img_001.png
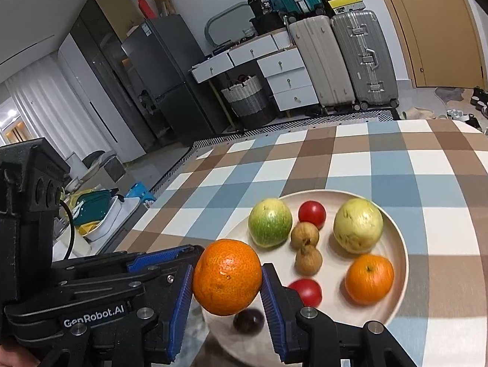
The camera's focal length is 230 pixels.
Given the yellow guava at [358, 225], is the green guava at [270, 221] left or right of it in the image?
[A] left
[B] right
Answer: A
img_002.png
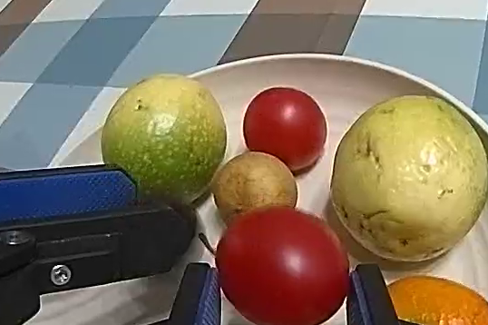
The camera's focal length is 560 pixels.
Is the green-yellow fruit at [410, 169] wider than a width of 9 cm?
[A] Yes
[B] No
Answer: B
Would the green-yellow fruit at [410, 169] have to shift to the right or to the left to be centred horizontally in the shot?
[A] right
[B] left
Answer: B
